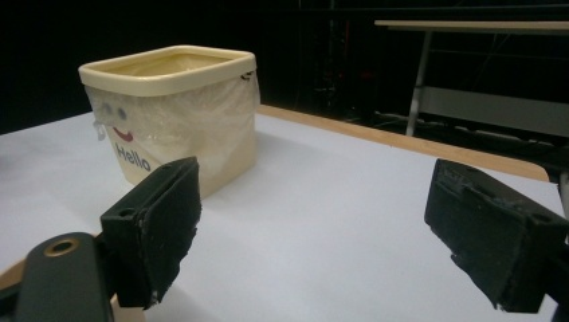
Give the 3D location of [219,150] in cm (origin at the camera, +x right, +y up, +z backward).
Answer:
(-7.0, 1.1, -31.7)

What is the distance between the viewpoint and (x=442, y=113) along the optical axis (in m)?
1.663

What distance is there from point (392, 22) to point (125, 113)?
49.00 inches

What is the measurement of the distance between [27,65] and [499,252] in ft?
3.164

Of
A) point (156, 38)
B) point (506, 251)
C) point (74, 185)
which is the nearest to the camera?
point (506, 251)

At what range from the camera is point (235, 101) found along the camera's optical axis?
32.9 cm

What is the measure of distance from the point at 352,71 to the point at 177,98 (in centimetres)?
179.0

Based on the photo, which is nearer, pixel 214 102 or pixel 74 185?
pixel 214 102

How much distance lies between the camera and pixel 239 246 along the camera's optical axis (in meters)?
0.281

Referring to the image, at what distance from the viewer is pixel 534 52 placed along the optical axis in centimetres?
151.6

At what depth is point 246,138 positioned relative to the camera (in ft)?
1.230

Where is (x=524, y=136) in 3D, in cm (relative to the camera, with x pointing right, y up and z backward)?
(148.2, 15.1, -178.7)

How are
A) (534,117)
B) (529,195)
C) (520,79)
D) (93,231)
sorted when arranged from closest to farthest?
(93,231) → (529,195) → (534,117) → (520,79)

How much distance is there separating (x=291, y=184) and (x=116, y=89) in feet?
0.715

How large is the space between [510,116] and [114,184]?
70.13 inches

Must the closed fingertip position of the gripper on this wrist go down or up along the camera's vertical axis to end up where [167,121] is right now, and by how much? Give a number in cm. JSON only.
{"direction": "up", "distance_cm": 4.3}

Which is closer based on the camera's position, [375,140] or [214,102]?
[214,102]

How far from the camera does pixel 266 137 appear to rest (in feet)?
1.627

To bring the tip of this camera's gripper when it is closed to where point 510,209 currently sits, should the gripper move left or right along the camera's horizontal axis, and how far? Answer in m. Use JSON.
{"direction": "right", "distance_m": 0.042}

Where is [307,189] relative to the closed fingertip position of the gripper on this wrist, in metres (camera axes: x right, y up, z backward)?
(0.021, -0.029, -0.247)

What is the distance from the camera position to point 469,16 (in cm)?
111.0

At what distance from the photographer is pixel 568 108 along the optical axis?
1339mm

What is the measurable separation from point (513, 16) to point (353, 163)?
107.6 centimetres

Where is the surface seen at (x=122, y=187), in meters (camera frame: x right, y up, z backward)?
(-0.207, -0.034, -0.373)

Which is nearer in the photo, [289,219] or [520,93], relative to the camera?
[289,219]

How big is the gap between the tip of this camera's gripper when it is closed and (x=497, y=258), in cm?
6.3

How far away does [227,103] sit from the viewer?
31.9cm
